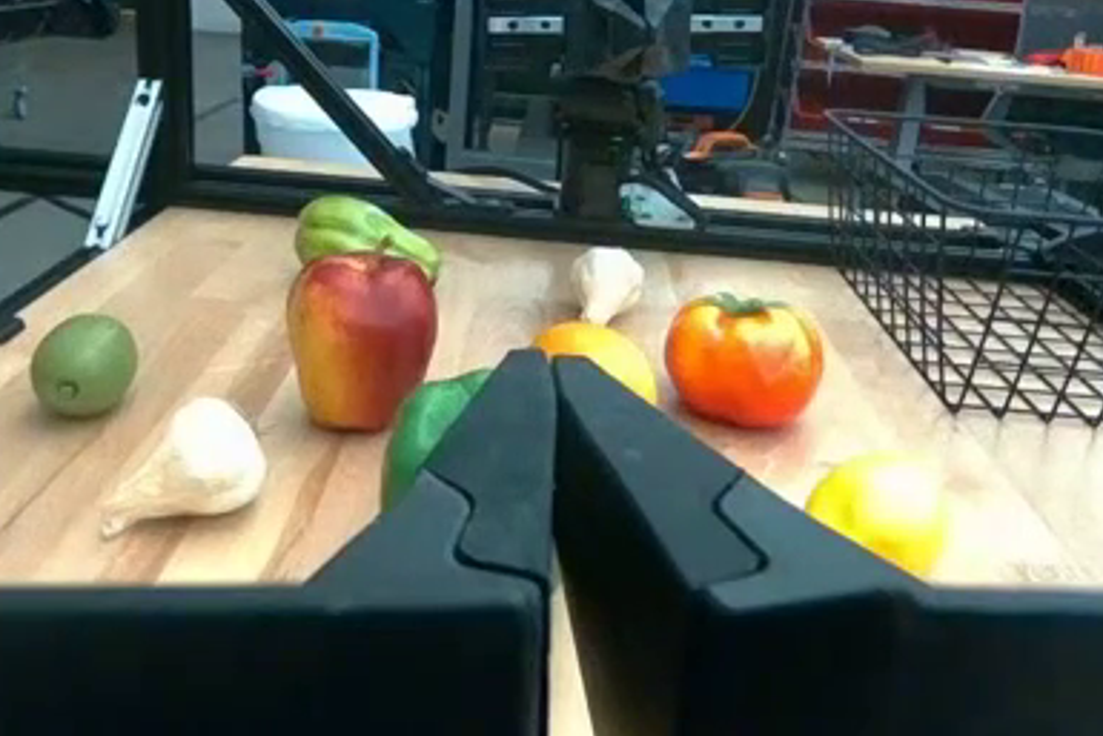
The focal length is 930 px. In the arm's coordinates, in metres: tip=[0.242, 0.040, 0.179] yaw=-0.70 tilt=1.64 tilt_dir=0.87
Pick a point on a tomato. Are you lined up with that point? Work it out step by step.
Tomato: at (743, 345)
Going straight down, the gripper lands: below the image
Offset right in the image ≈ 0.135 m
Offset up in the image ≈ 0.337 m
Image right, in the arm's axes = (cos(yaw), sin(yaw)) = (cos(-0.70), sin(-0.70)) = (0.765, -0.644)
Image up, in the arm's axes = (-sin(yaw), cos(yaw)) = (0.644, 0.765)
Move = offset right × image right + offset up × image up = 0.135 × (0.765, -0.644) + 0.337 × (0.644, 0.765) = (0.320, 0.171) m
Target = tip + move = (0.242, 0.040) + (0.320, 0.171) = (0.562, 0.211) m
Distance to move = √(0.320² + 0.171²) = 0.363 m
Lined up (within 0.02 m)? 0.363 ≥ 0.02, so no
